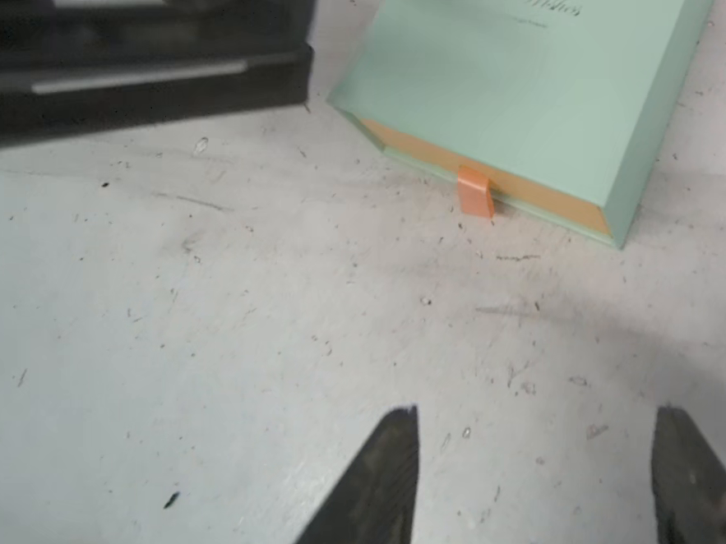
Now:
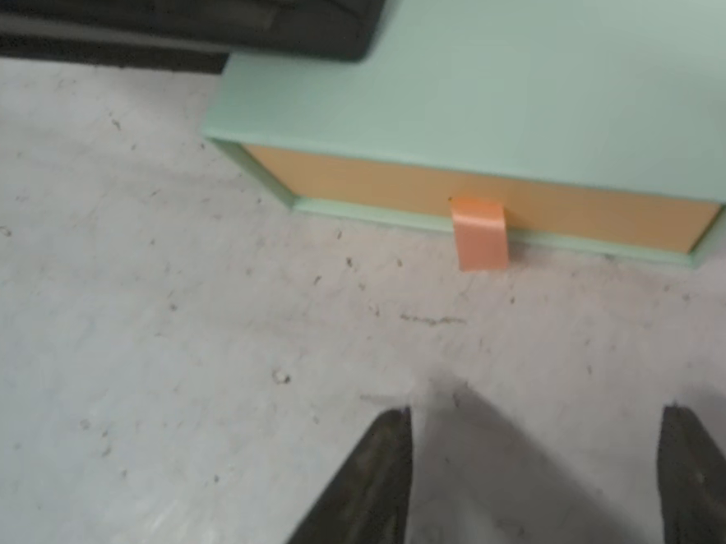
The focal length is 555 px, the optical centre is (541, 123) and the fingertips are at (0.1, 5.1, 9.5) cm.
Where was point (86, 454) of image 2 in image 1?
[317, 356]
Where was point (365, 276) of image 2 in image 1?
[471, 234]
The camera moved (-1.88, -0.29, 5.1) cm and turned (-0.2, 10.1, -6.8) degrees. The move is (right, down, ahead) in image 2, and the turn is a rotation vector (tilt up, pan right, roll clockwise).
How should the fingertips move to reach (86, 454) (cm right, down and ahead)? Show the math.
Same point in image 1: (317, 356)
Lens distortion: small
Corrected for the turn = (317, 356) rotated by (0.2, -10.1, 6.8) degrees = (164, 340)
Disparity in y = 340 - 454 = -114 px
Pixels from centre = 340 - 123 = 217 px
Depth = (focal length * move down - pixels from centre * move ahead) / disparity = (555 * (-0.29) - 217 * 5.1) / (-114) = (-160.95 - 1106.7) / (-114) = -1267.65 / (-114) = 11.1 cm
Right of the camera: about -9.1 cm
Down from the camera: about 6.2 cm
Offset = (right, down, depth) - fingertips = (-9.1, 6.2, 11.1) - (0.1, 5.1, 9.5) = (-9.2, 1.1, 1.6) cm
Is that point where the fingertips would close? no
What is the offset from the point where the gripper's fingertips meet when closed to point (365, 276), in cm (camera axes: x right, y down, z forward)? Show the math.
Same point in image 1: (471, 234)
Lens distortion: small
Corrected for the turn = (471, 234) rotated by (0.2, -10.1, 6.8) degrees = (355, 221)
Disparity in y = 221 - 276 = -55 px
Pixels from centre = 221 - 123 = 98 px
Depth = (focal length * move down - pixels from centre * move ahead) / disparity = (555 * (-0.29) - 98 * 5.1) / (-55) = (-160.95 - 499.8) / (-55) = -660.75 / (-55) = 12.0 cm
Right of the camera: about -3.8 cm
Down from the camera: about 3.1 cm
Offset = (right, down, depth) - fingertips = (-3.8, 3.1, 12.0) - (0.1, 5.1, 9.5) = (-3.9, -2.0, 2.5) cm
Is that point where the fingertips would close? no
